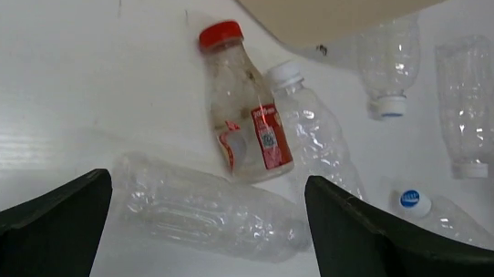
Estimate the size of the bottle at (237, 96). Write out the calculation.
Physical size ~ 14.8 cm
Endpoints: (213, 24), (264, 178)
Size in pixels = sqrt((264 - 213)**2 + (178 - 24)**2) = 162 px
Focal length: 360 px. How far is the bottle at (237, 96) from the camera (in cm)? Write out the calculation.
Depth = focal length * physical size / size in pixels = 360 * 14.8 / 162 = 32.9 cm
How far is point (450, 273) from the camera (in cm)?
5.6
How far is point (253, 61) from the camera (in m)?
0.379
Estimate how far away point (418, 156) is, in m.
0.508
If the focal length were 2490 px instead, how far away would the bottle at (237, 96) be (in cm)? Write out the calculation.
Depth = focal length * physical size / size in pixels = 2490 * 14.8 / 162 = 227.5 cm
